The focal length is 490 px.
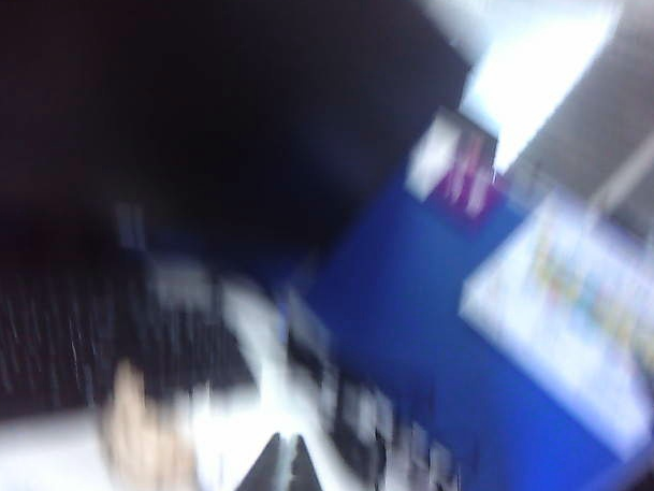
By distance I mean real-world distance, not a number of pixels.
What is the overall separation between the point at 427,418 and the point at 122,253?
53.1 centimetres

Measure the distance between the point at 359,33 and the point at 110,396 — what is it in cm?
40.2

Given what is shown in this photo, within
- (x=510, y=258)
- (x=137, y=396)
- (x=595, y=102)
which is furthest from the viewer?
(x=595, y=102)

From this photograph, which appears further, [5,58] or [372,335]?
[372,335]

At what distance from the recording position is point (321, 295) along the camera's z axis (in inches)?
37.74

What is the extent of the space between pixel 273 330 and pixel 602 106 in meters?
1.634

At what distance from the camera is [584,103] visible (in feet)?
5.875

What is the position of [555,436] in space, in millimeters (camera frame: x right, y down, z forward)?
(317, 265, 676)

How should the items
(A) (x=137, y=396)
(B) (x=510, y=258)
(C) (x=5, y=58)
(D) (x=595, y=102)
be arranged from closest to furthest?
(C) (x=5, y=58) → (A) (x=137, y=396) → (B) (x=510, y=258) → (D) (x=595, y=102)

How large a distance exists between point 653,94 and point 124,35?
1.861 m

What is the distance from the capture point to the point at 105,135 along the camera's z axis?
39.5 cm

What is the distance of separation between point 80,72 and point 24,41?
0.040 meters

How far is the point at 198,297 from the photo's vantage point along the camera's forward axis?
59.5cm

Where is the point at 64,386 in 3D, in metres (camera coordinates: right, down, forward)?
(-0.214, 0.115, 0.405)

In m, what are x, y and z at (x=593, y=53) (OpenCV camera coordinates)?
(0.989, -0.715, 1.803)

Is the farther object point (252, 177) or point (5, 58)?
point (252, 177)

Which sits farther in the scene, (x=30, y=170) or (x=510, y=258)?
(x=510, y=258)

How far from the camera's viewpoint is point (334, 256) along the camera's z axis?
3.121 feet

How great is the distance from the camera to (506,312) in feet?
2.413

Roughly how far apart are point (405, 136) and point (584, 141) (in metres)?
1.442

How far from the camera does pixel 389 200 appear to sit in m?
0.894

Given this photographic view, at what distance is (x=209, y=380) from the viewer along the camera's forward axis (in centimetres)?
51.2

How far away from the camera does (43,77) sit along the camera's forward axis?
13.34 inches
